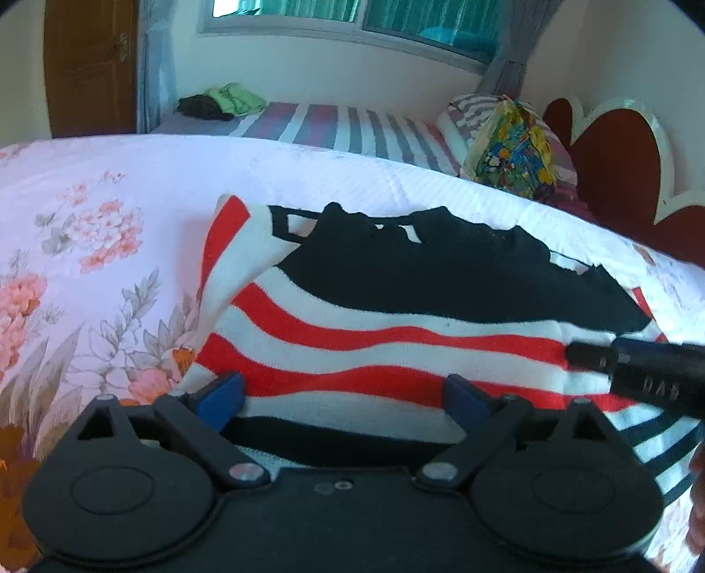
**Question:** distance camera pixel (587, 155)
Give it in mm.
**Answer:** roughly 1099 millimetres

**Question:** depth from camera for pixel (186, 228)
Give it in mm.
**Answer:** roughly 238 millimetres

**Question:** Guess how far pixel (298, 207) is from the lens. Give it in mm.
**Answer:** roughly 279 millimetres

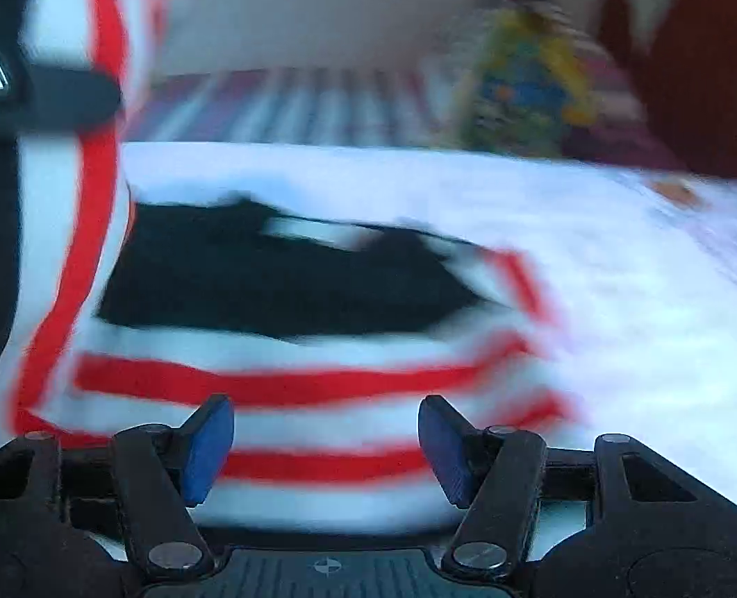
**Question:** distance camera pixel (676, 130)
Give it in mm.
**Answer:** roughly 1155 millimetres

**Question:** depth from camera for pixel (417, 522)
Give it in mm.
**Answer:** roughly 161 millimetres

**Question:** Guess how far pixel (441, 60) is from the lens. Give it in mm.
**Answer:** roughly 1404 millimetres

